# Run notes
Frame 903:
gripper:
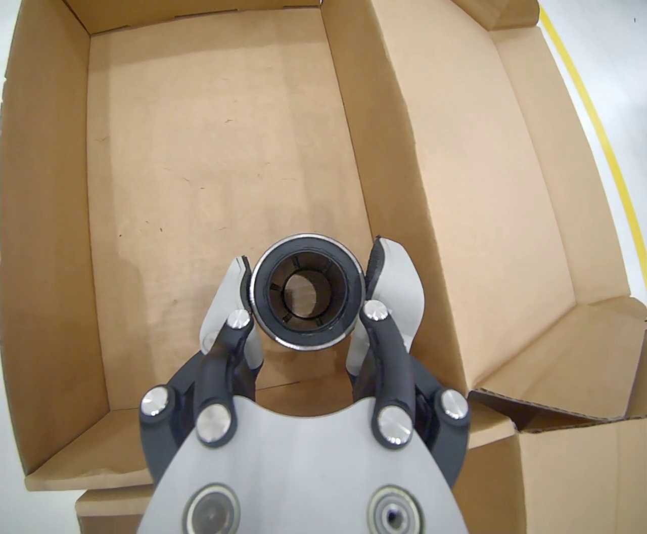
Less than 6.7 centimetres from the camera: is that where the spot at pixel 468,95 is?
nope
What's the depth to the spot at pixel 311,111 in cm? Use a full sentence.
In this image, the depth of the spot at pixel 311,111 is roughly 18.9 centimetres.
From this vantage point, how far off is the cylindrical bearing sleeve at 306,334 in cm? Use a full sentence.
From the look of it, the cylindrical bearing sleeve at 306,334 is 10.2 centimetres from the camera.
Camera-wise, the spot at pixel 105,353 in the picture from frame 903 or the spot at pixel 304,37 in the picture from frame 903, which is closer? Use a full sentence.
Comparing how far the spot at pixel 105,353 in the picture from frame 903 and the spot at pixel 304,37 in the picture from frame 903 are from the camera, the nearer is the spot at pixel 105,353 in the picture from frame 903.
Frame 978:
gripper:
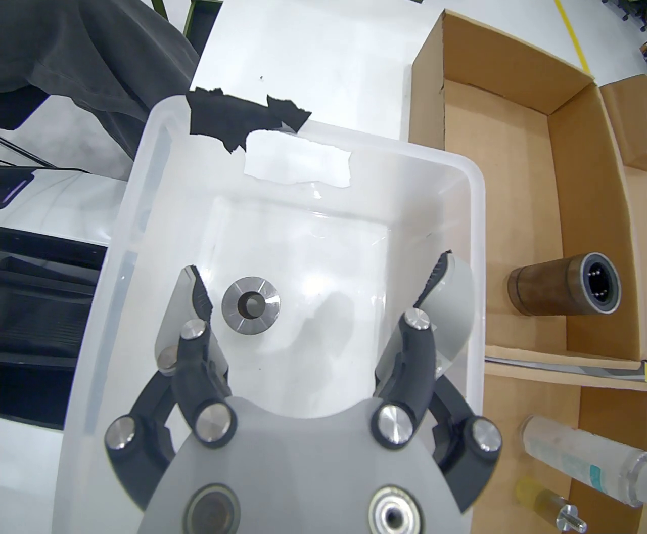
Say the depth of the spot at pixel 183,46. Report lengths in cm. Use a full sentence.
The distance from the camera to the spot at pixel 183,46 is 38.3 centimetres.
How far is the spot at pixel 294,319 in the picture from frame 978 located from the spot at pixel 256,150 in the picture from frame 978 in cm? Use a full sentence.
Measured in 3D, the distance from the spot at pixel 294,319 in the picture from frame 978 to the spot at pixel 256,150 in the picture from frame 978 is 13.6 centimetres.
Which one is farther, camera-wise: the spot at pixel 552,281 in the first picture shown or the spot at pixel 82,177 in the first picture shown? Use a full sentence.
As for the spot at pixel 552,281 in the first picture shown and the spot at pixel 82,177 in the first picture shown, the farther away is the spot at pixel 552,281 in the first picture shown.
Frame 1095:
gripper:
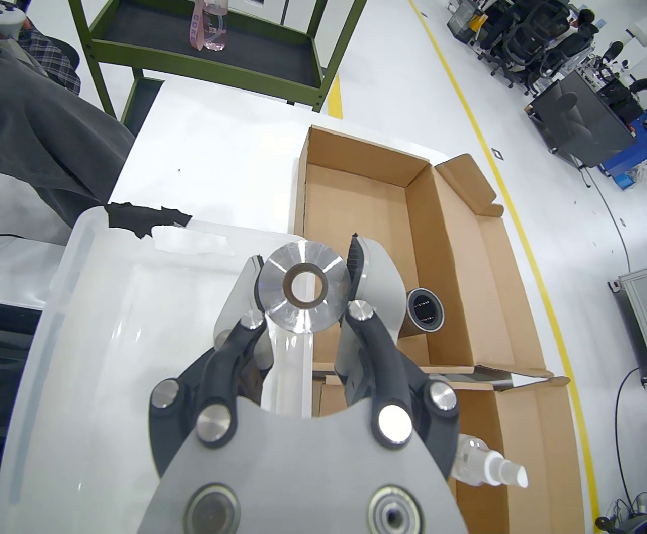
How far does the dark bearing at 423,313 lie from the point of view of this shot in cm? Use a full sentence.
From the lens, the dark bearing at 423,313 is about 28.8 centimetres away.
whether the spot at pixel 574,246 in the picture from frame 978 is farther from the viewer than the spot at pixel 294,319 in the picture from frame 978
yep
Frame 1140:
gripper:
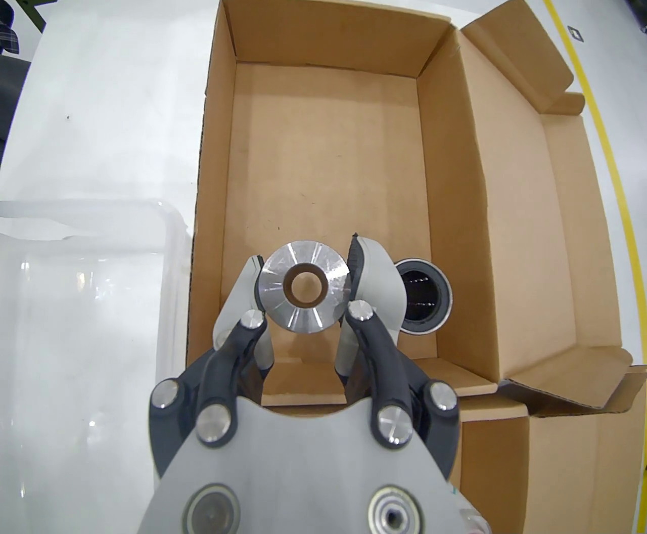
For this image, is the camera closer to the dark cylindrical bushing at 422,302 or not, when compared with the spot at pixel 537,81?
yep
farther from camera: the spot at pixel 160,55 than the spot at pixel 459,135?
yep
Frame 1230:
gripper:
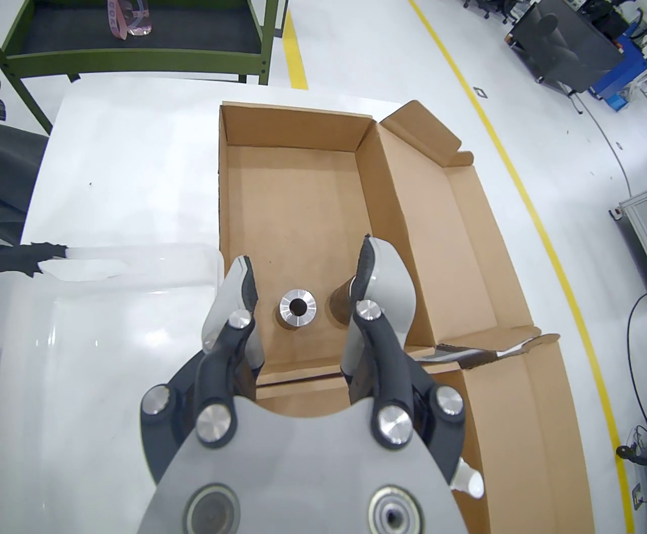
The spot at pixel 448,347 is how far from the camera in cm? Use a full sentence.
Relative to the camera, the spot at pixel 448,347 sits at a depth of 24.5 centimetres.
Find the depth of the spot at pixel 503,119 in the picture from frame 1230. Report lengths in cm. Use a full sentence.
Relative to the camera, the spot at pixel 503,119 in the picture from frame 1230 sits at a depth of 176.7 centimetres.
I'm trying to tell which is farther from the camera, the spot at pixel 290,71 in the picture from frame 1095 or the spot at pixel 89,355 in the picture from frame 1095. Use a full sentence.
Of the spot at pixel 290,71 in the picture from frame 1095 and the spot at pixel 89,355 in the picture from frame 1095, the one farther from the camera is the spot at pixel 290,71 in the picture from frame 1095.
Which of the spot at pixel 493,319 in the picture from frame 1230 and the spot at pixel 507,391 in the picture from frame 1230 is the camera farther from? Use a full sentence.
Out of the spot at pixel 493,319 in the picture from frame 1230 and the spot at pixel 507,391 in the picture from frame 1230, the one further from the camera is the spot at pixel 493,319 in the picture from frame 1230.
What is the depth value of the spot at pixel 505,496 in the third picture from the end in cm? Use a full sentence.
The distance from the camera to the spot at pixel 505,496 in the third picture from the end is 22.3 centimetres.
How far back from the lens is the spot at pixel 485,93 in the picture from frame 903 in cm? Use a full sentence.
The distance from the camera to the spot at pixel 485,93 in the picture from frame 903 is 18.4 centimetres.
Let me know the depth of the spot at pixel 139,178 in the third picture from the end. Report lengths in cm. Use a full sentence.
Seen from the camera, the spot at pixel 139,178 in the third picture from the end lies at a depth of 31.1 centimetres.
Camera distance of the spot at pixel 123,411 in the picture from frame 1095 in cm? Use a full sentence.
From where the picture was taken, the spot at pixel 123,411 in the picture from frame 1095 is about 21.9 centimetres away.
